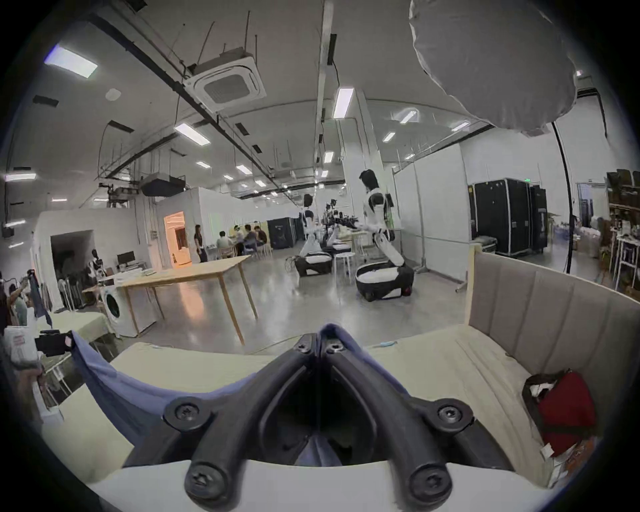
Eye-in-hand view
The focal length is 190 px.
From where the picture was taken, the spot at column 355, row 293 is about 2477 mm away.
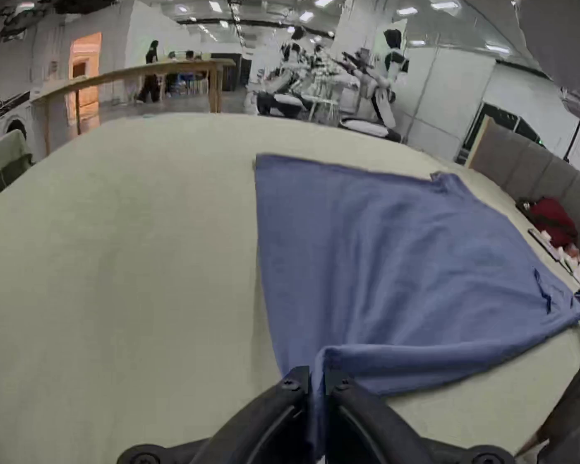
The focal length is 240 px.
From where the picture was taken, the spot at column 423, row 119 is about 2785 mm away.
